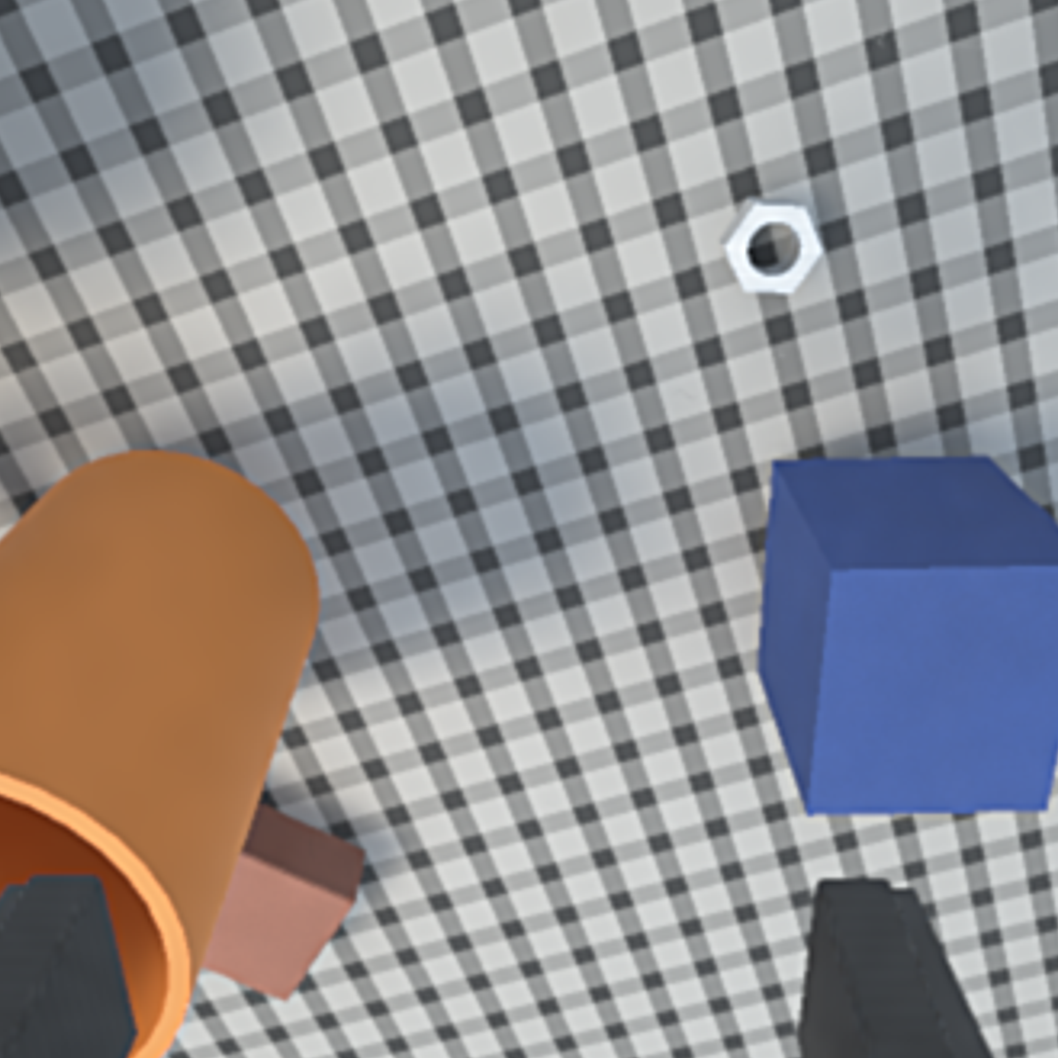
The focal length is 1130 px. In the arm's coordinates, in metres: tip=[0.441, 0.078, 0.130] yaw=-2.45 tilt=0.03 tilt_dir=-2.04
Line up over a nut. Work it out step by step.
Nut: pixel (795, 258)
Where the gripper would land: (497, 438)
Gap right in the image ≈ 0.059 m
Gap up in the image ≈ 0.038 m
Image right, in the arm's axes = (cos(yaw), sin(yaw)) = (cos(-2.45), sin(-2.45)) = (-0.770, -0.638)
Image up, in the arm's axes = (-sin(yaw), cos(yaw)) = (0.638, -0.770)
Move = gap right × image right + gap up × image up = 0.059 × (-0.770, -0.638) + 0.038 × (0.638, -0.770) = (-0.021, -0.067) m
Goal = tip + move = (0.441, 0.078) + (-0.021, -0.067) = (0.420, 0.011) m
Distance to move = √((-0.021)² + (-0.067)²) = 0.070 m
Lined up already (within 0.02 m)? 0.070 ≥ 0.02, so no
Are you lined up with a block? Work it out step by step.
Block: pixel (918, 635)
Where the gripper would land: (497, 438)
Gap right in the image ≈ 0.076 m
Gap up in the image ≈ -0.018 m
Image right, in the arm's axes = (cos(yaw), sin(yaw)) = (cos(-2.45), sin(-2.45)) = (-0.770, -0.638)
Image up, in the arm's axes = (-sin(yaw), cos(yaw)) = (0.638, -0.770)
Move = gap right × image right + gap up × image up = 0.076 × (-0.770, -0.638) + (-0.018) × (0.638, -0.770) = (-0.070, -0.035) m
Goal = tip + move = (0.441, 0.078) + (-0.070, -0.035) = (0.371, 0.043) m
Distance to move = √((-0.070)² + (-0.035)²) = 0.078 m
Lined up (within 0.02 m)? 0.078 ≥ 0.02, so no
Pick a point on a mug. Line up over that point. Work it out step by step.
Mug: pixel (14, 689)
Where the gripper would land: (497, 438)
Gap right in the image ≈ -0.064 m
Gap up in the image ≈ -0.003 m
Image right, in the arm's axes = (cos(yaw), sin(yaw)) = (cos(-2.45), sin(-2.45)) = (-0.770, -0.638)
Image up, in the arm's axes = (-sin(yaw), cos(yaw)) = (0.638, -0.770)
Move = gap right × image right + gap up × image up = -0.064 × (-0.770, -0.638) + (-0.003) × (0.638, -0.770) = (0.047, 0.043) m
Goal = tip + move = (0.441, 0.078) + (0.047, 0.043) = (0.488, 0.121) m
Distance to move = √(0.047² + 0.043²) = 0.064 m
Lined up already (within 0.02 m)? 0.064 ≥ 0.02, so no
